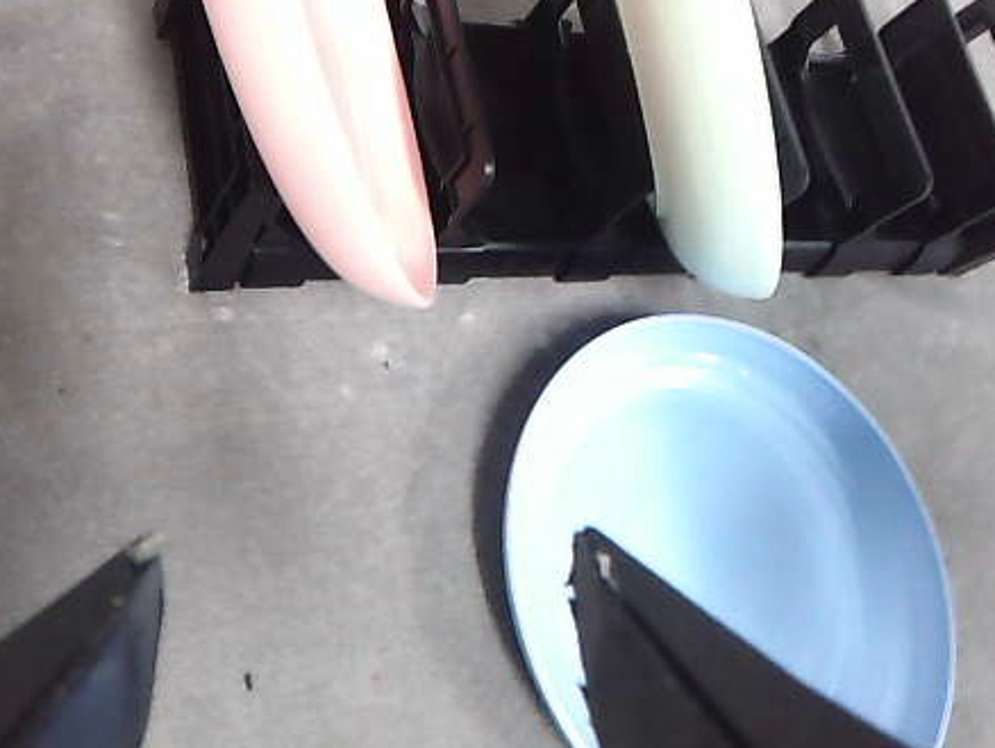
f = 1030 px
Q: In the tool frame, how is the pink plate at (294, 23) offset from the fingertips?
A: Using the gripper's own axes, the move from the fingertips to the pink plate at (294, 23) is 1.9 cm left, 5.1 cm up and 14.5 cm forward.
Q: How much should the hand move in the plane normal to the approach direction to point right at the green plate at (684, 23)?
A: It's 8.8 cm right and 4.6 cm up in the gripper's frame.
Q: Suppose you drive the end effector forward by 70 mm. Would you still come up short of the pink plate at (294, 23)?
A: Yes
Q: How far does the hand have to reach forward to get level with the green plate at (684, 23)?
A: Approximately 19.8 cm.
